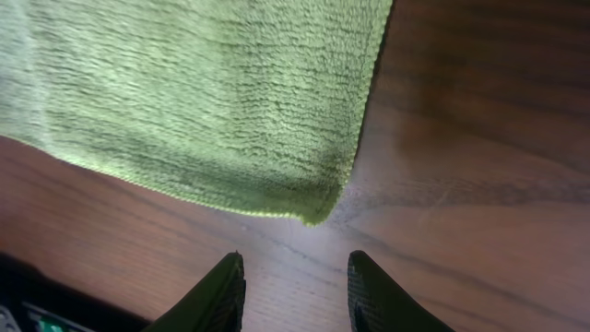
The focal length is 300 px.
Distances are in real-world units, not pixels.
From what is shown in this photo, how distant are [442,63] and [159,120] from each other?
121mm

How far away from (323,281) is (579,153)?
0.396 ft

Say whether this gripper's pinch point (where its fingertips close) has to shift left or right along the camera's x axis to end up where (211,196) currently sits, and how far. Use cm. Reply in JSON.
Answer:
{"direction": "left", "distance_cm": 3.6}

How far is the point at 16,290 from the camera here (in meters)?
0.258

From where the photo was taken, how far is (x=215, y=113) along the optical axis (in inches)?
4.96

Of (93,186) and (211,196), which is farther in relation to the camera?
(93,186)

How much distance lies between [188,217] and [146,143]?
49 mm

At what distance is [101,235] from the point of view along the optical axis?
205 millimetres

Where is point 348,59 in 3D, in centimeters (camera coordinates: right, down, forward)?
(2.0, -3.7, 10.4)

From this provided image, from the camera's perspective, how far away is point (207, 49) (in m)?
0.117

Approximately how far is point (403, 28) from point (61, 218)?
244 millimetres

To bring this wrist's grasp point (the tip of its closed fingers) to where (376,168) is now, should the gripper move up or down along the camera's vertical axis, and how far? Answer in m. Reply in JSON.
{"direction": "up", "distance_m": 0.033}

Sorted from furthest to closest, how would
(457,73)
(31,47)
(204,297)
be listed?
(31,47) > (457,73) > (204,297)

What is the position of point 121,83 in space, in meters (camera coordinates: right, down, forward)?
(-0.080, -0.038, 0.139)

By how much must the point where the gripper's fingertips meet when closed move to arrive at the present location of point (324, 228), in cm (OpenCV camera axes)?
(1.6, -0.4, 4.9)

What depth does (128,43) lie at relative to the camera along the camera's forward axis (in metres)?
0.128

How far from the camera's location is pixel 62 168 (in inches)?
7.25

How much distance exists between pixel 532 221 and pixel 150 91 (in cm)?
16.7

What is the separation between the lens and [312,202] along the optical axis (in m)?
0.125

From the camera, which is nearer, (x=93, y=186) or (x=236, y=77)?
(x=236, y=77)

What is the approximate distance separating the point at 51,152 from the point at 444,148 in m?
0.195

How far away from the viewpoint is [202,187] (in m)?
0.136

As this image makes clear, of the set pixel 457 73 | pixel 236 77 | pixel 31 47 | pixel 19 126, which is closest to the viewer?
pixel 457 73

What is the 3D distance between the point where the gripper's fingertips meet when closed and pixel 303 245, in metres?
0.059

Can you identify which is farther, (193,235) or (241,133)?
(193,235)

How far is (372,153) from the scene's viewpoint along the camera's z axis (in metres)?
0.119

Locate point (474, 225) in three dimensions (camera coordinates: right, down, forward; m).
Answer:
(0.074, 0.025, 0.120)
